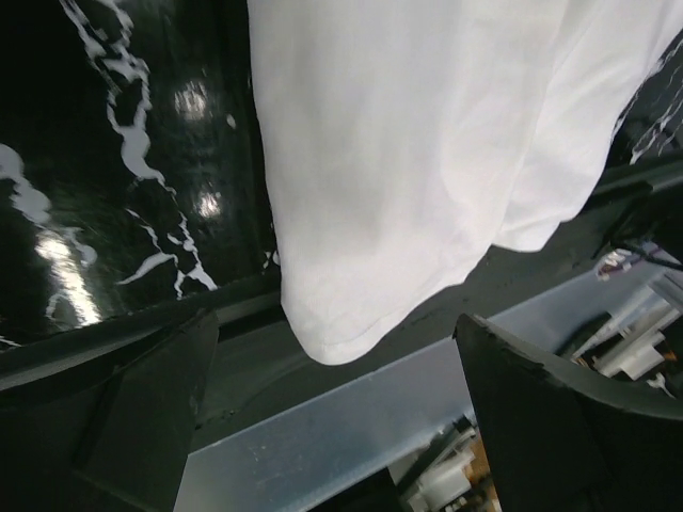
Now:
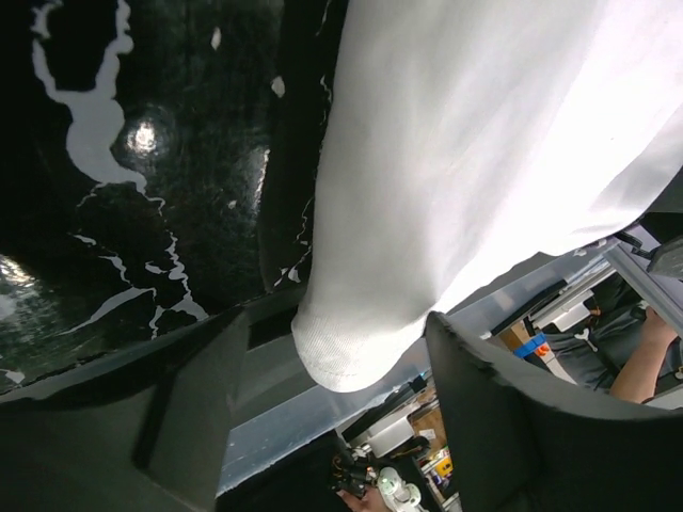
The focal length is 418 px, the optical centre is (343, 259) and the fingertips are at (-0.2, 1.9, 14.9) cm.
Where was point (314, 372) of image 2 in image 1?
[305, 345]
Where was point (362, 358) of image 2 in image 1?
[336, 319]
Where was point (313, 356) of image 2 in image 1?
[297, 325]
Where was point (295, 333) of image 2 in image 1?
[284, 308]
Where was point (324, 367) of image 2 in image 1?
[309, 336]
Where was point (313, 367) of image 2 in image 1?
[302, 338]
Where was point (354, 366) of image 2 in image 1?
[332, 331]
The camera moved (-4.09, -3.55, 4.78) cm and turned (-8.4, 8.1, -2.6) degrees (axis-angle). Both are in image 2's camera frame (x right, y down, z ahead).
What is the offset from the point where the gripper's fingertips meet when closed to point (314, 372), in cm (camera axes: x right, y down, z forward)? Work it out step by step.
Match in image 1: (305, 345)
Lens distortion: small
With the camera's turn undone = (305, 345) rotated by (8.4, -8.1, 2.6) degrees = (243, 281)
Disparity in y = 281 - 372 = -91 px
Pixels from centre = 281 - 259 = 22 px
Depth = (focal length * move down - pixels from centre * move ahead) / disparity = (418 * (-3.55) - 22 * 4.78) / (-91) = (-1483.9 - 105.16) / (-91) = -1589.06 / (-91) = 17.5 cm
Right of the camera = (x - centre x) * depth / focal length = (314 - 343) * 17.5 / 418 = -1.2 cm
Down from the camera = (y - centre y) * depth / focal length = (372 - 259) * 17.5 / 418 = 4.7 cm
From the fingertips = (right, down, depth) - fingertips = (-1.2, 4.7, 17.5) - (-0.2, 1.9, 14.9) = (-1.0, 2.8, 2.6) cm
Would the fingertips close on that exact spot? no
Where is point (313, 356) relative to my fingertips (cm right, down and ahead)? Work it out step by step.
Match in image 1: (297, 325)
Lens distortion: small
With the camera's turn undone = (297, 325) rotated by (8.4, -8.1, 2.6) degrees = (235, 260)
Disparity in y = 260 - 356 = -96 px
Pixels from centre = 260 - 259 = 1 px
Depth = (focal length * move down - pixels from centre * move ahead) / disparity = (418 * (-3.55) - 1 * 4.78) / (-96) = (-1483.9 - 4.78) / (-96) = -1488.68 / (-96) = 15.5 cm
Right of the camera = (x - centre x) * depth / focal length = (313 - 343) * 15.5 / 418 = -1.1 cm
Down from the camera = (y - centre y) * depth / focal length = (356 - 259) * 15.5 / 418 = 3.6 cm
From the fingertips = (right, down, depth) - fingertips = (-1.1, 3.6, 15.5) - (-0.2, 1.9, 14.9) = (-0.9, 1.7, 0.6) cm
Would the fingertips close on that exact spot? maybe
